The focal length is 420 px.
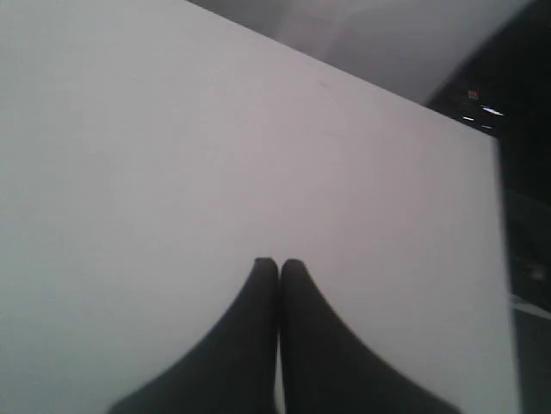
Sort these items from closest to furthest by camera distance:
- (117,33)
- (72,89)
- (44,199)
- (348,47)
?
1. (44,199)
2. (72,89)
3. (117,33)
4. (348,47)

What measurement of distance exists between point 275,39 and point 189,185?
235mm

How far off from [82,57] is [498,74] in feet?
1.302

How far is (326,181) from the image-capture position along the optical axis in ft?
1.072

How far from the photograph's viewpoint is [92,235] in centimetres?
23.7

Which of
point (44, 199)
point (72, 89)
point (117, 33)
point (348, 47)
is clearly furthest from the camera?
point (348, 47)

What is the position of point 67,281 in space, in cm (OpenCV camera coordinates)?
(-10.6, 4.7, 21.9)

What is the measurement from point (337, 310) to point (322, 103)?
186mm

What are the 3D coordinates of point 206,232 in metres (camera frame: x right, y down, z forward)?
(-0.043, 0.026, 0.264)

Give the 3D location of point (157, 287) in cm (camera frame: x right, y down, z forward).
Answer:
(-6.5, 5.4, 23.5)

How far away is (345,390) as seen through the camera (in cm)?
6.1

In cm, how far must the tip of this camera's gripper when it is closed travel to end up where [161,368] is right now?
12.4

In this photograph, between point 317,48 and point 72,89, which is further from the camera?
point 317,48

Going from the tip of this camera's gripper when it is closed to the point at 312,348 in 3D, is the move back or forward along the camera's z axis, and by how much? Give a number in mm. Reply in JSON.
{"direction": "back", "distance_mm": 45}

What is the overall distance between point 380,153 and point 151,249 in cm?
21.4

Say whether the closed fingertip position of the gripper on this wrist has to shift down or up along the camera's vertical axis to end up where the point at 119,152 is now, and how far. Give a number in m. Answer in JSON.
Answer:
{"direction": "up", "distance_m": 0.058}

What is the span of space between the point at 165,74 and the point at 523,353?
0.339 meters

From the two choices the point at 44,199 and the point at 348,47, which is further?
the point at 348,47

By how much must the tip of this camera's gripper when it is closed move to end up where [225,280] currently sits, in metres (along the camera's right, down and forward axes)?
(-0.031, 0.020, 0.132)

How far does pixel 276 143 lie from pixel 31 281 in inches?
7.36

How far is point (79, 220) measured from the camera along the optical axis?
23.9cm

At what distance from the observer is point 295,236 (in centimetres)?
28.9

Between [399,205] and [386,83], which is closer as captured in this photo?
[399,205]

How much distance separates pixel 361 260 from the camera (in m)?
0.300

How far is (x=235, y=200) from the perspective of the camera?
0.286 meters

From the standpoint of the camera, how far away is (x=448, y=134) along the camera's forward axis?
0.423 m

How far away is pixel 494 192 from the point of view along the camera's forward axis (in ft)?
1.316
